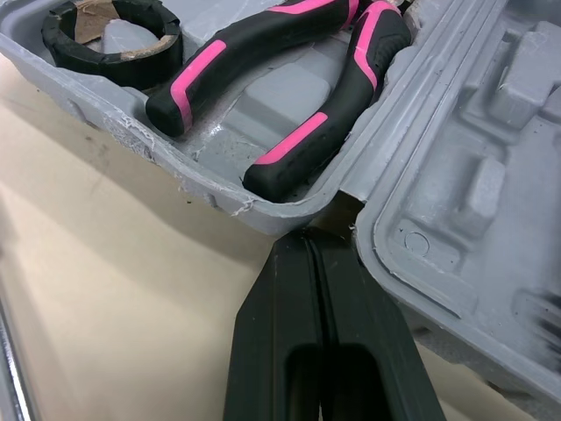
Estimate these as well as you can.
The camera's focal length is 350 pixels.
Operator: Can you see whether point 181,135 or point 413,40 is farther from the camera?
Robot: point 413,40
Operator: How much is the distance from point 482,96 to point 181,135? (Unit: centimeters) A rough figure will do. Don't use digits.
Robot: eleven centimetres
Operator: nearer the camera? point 482,96 or point 538,309
Robot: point 538,309
Operator: Using depth, how far is point 516,366 from point 538,309? (Unit: centimeters) A rough figure will do. Don't use digits.
Robot: four centimetres
